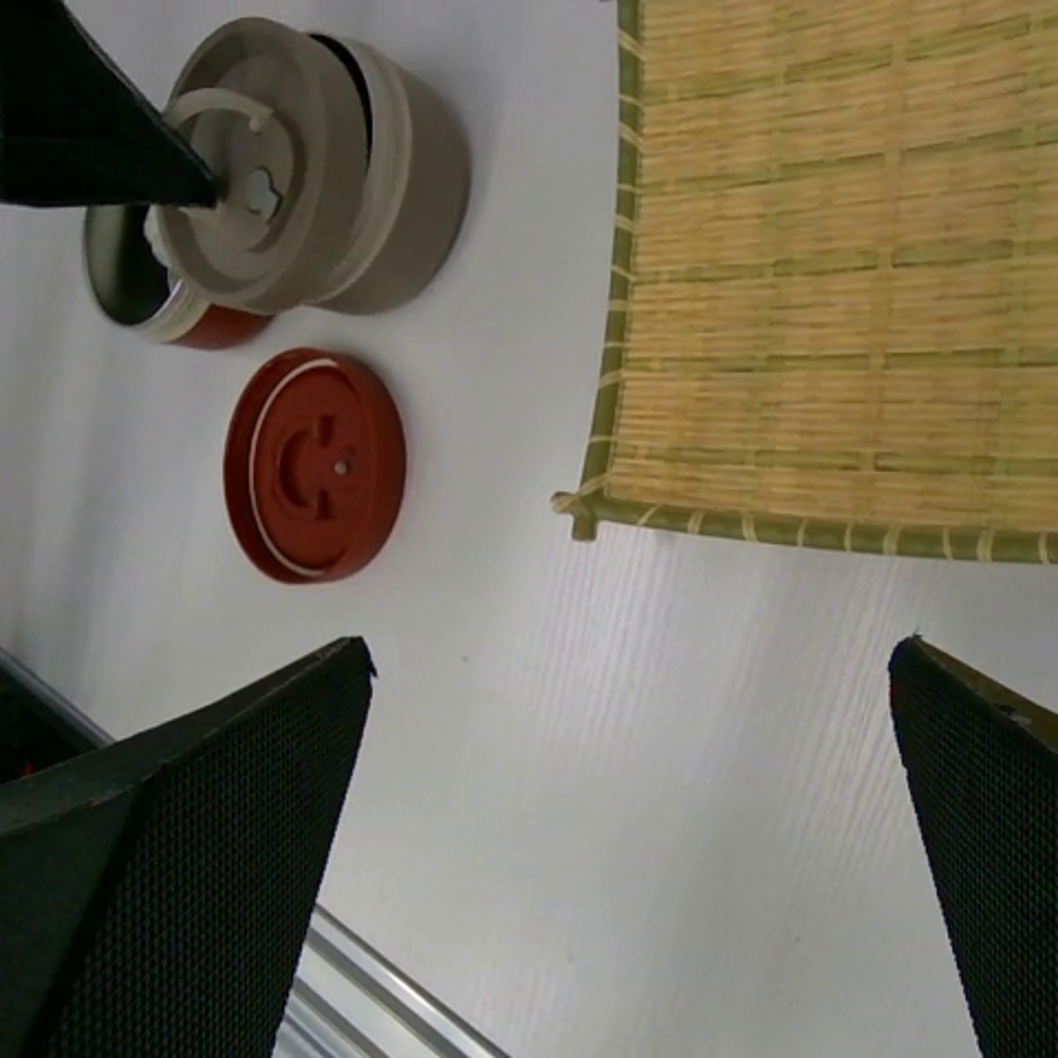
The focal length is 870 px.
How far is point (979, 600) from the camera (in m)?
0.28
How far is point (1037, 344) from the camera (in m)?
0.26
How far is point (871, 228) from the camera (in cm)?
29.0
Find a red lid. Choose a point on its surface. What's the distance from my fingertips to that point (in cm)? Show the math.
Where the fingertips would meet: at (623, 653), depth: about 14.9 cm
Red lid: at (316, 446), depth: about 43.4 cm
Ahead = object depth - fingertip depth = 43.4 - 14.9 = 28.5 cm
Right of the fingertips: about -16.2 cm
Down from the fingertips: about -6.5 cm
Total distance = sqrt(ahead^2 + right^2 + down^2) = sqrt(28.5^2 + (-16.2)^2 + (-6.5)^2) = 33.4 cm
